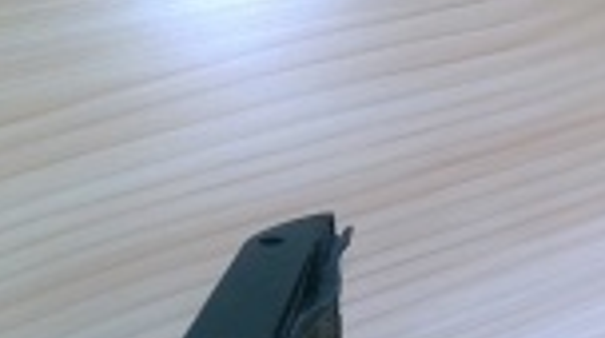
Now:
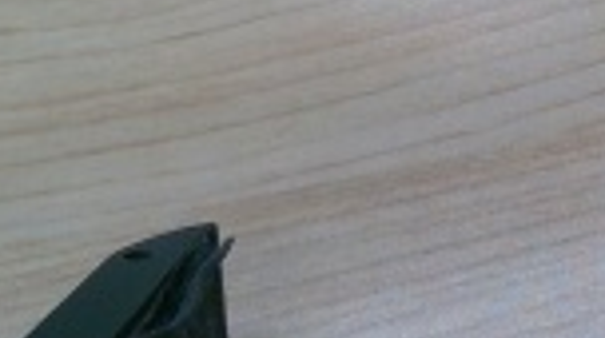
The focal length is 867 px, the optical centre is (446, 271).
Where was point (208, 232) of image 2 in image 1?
on the gripper
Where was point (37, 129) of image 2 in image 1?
out of view
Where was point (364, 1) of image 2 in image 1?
out of view
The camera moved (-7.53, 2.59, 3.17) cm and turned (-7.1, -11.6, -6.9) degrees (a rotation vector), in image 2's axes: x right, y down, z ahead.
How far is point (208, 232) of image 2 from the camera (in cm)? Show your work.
Match in image 1: it moves with the camera, so can't triangulate
Estimated depth ~ 9.0 cm
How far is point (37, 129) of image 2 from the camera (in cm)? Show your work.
Match in image 1: out of view, so can't triangulate
Estimated depth ~ 12.7 cm
